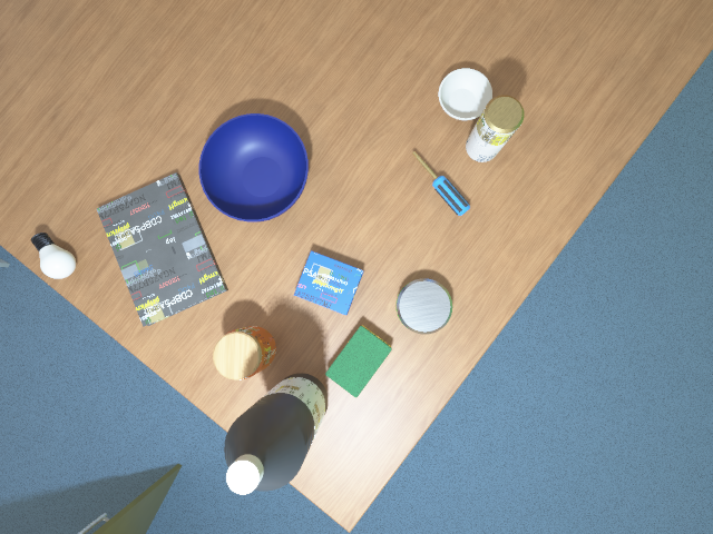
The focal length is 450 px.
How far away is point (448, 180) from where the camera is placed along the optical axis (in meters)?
0.71

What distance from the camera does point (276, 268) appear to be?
0.73 meters

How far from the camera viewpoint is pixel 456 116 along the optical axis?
0.73 meters

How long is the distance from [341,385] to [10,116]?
0.73 meters

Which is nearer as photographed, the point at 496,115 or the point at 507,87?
the point at 496,115

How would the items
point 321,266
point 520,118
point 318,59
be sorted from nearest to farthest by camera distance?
point 520,118 < point 321,266 < point 318,59

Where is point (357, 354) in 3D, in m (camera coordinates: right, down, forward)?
(0.001, 0.133, 0.685)

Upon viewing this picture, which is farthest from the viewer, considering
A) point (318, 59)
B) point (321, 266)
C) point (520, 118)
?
point (318, 59)

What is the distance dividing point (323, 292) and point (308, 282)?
0.095 feet

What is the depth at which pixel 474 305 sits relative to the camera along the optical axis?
71.5 cm

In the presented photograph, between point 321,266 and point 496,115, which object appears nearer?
point 496,115

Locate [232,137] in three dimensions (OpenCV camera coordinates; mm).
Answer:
(-199, -208, 723)

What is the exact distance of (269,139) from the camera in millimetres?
734

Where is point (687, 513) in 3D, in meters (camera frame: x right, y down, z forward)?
(1.009, 0.751, 1.373)

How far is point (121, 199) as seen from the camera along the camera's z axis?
737mm

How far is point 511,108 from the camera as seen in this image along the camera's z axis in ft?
1.97

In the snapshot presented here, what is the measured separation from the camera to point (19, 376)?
58.98 inches

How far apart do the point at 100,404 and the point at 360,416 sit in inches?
45.77

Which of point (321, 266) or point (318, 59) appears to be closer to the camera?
point (321, 266)

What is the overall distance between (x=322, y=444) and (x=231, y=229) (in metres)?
0.38

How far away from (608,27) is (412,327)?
58.9 cm

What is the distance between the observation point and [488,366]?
143.3 cm

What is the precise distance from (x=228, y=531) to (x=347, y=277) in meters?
1.17
